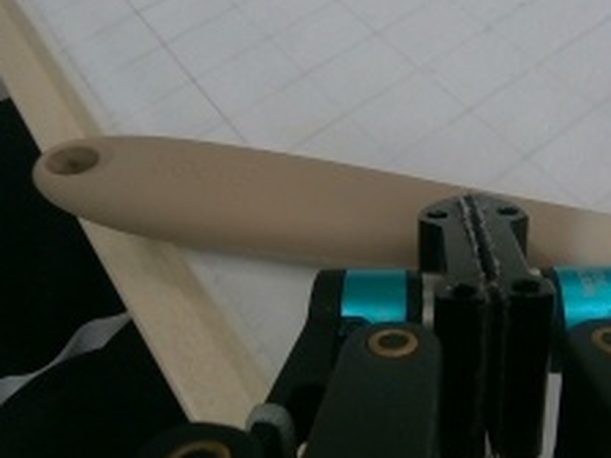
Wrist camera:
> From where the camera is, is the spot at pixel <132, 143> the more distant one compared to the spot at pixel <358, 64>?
no
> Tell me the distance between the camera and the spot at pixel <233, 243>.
0.118 m
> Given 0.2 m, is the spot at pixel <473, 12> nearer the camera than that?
yes
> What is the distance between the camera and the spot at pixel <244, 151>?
0.122 m
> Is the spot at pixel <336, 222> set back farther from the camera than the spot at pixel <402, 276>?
yes
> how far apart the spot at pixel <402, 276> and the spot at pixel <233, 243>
0.048 m
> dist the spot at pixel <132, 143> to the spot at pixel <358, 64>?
0.065 m
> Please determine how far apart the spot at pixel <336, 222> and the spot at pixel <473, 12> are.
0.089 m
